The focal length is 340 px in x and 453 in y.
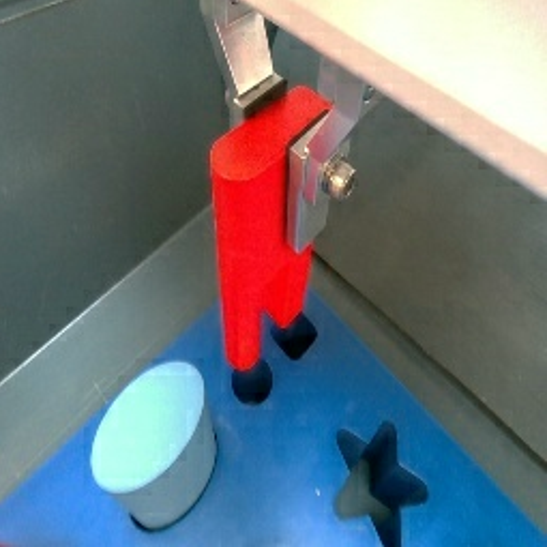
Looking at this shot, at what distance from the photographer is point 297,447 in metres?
0.167

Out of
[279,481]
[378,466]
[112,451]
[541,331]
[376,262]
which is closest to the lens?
[112,451]

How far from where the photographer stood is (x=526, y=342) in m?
0.216

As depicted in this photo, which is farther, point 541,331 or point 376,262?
point 376,262

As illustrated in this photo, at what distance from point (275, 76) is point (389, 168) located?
0.149 meters

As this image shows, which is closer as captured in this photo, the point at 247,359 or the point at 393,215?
the point at 247,359

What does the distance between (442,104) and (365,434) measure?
139 mm

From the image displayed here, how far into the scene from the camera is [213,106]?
0.943 feet

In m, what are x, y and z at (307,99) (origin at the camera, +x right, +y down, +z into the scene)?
(0.014, -0.053, 0.135)

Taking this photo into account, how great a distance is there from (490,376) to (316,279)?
0.131 metres

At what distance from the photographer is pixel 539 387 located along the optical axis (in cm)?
21.4

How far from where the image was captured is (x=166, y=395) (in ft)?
0.406

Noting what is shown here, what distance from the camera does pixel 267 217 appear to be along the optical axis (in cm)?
13.0

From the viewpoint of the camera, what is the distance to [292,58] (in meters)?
0.293

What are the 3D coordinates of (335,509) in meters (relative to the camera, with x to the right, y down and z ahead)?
(0.029, 0.082, 0.155)

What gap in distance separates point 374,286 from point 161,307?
166 mm

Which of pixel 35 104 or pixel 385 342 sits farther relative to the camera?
pixel 385 342

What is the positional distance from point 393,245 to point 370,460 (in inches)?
4.70

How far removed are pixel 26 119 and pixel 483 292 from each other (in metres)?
0.302

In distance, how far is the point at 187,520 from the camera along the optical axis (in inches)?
5.85

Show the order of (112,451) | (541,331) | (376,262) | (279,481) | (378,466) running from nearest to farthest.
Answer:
(112,451), (279,481), (378,466), (541,331), (376,262)

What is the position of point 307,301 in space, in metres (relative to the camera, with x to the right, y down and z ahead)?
(0.021, 0.013, 0.208)

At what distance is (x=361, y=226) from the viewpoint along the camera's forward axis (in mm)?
267
